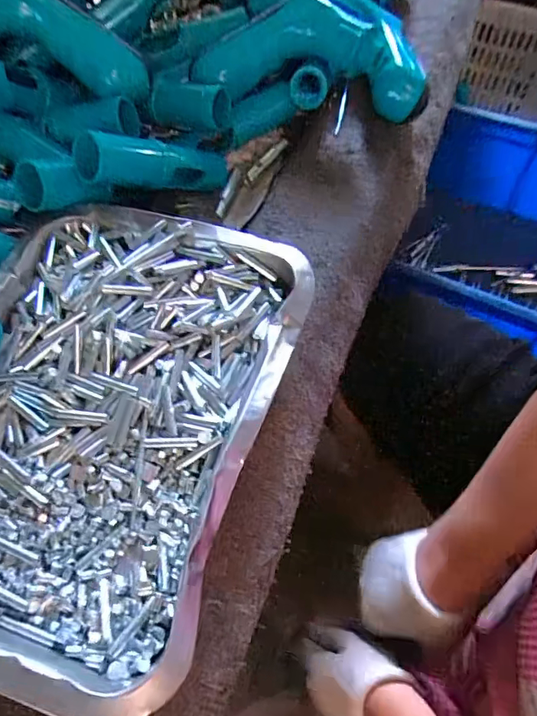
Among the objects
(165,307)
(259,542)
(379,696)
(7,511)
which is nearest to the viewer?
(7,511)

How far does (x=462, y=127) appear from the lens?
0.717 metres

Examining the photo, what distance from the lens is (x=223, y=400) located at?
0.830 ft

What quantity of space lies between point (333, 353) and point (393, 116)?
213mm

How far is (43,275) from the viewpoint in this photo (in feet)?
0.950

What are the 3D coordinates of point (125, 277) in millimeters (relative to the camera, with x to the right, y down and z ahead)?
(-84, -46, 283)

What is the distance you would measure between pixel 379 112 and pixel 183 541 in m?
0.357

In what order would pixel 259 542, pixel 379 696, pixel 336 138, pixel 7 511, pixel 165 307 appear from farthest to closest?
pixel 336 138, pixel 379 696, pixel 165 307, pixel 259 542, pixel 7 511

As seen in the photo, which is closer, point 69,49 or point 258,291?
point 258,291

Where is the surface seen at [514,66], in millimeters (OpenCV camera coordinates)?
(547, -648, 1192)

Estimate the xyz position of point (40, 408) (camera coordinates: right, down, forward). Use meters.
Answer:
(-0.119, 0.026, 0.242)

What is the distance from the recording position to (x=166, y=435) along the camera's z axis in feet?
0.795

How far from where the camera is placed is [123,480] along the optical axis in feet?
0.755

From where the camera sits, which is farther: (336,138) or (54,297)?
(336,138)

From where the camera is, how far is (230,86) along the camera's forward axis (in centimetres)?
39.7

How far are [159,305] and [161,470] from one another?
97 mm

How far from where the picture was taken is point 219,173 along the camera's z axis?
0.385 meters

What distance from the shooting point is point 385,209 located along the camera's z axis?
0.379 metres

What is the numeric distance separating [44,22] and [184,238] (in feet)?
0.626

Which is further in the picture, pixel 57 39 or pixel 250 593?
pixel 57 39

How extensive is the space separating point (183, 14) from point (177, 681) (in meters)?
0.551

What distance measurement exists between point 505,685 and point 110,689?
0.299 meters

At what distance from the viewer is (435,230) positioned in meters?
0.789
